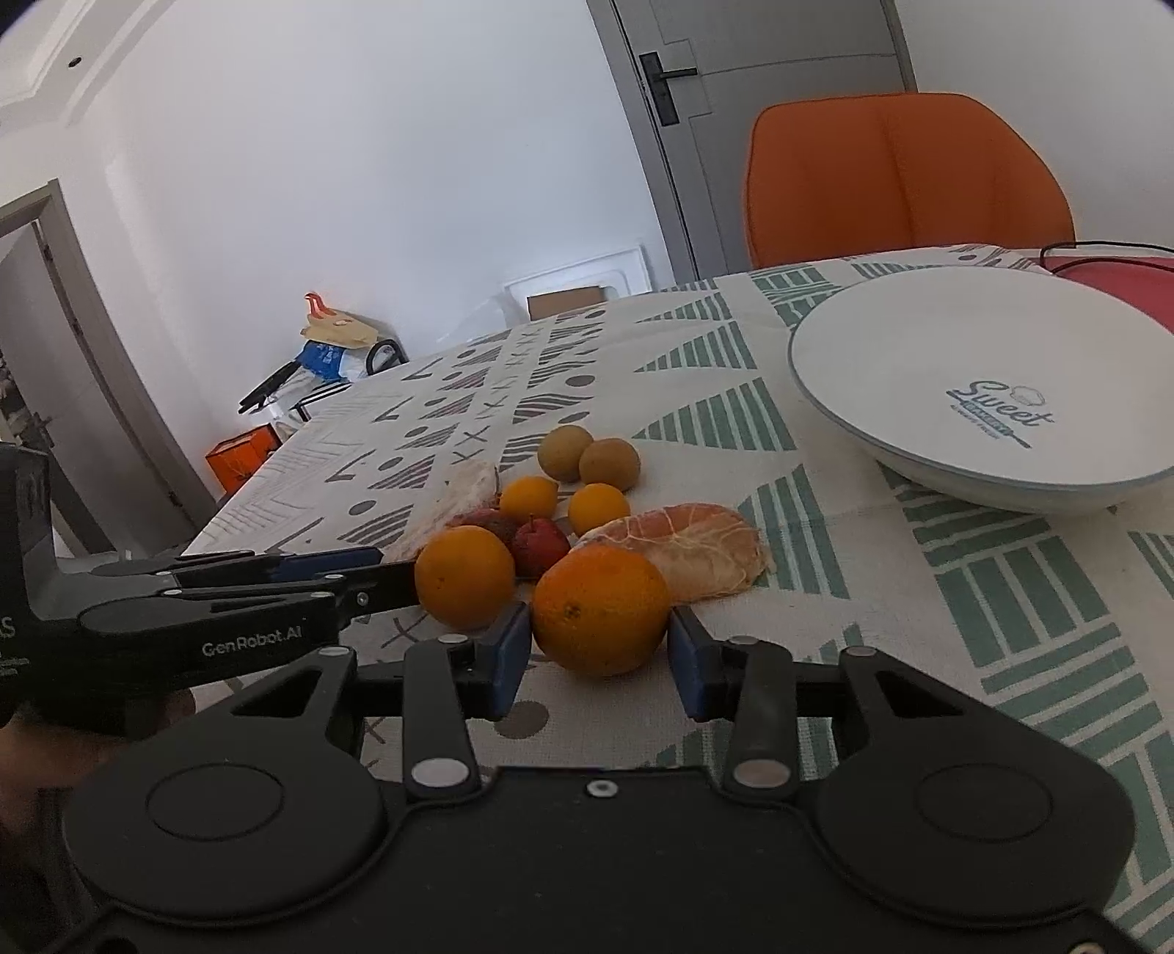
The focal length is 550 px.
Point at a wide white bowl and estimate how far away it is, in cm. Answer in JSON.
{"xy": [1004, 389], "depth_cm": 20.7}
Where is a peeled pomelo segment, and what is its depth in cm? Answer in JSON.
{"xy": [703, 548], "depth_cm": 18.0}
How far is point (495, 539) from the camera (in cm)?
20.0
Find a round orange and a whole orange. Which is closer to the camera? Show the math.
Round orange: at (596, 505), depth ~ 21.1 cm
Whole orange: at (601, 607), depth ~ 13.2 cm
Compare the depths: 13.2 < 21.1
Answer: whole orange
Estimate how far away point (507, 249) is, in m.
1.608
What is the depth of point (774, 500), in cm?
20.8
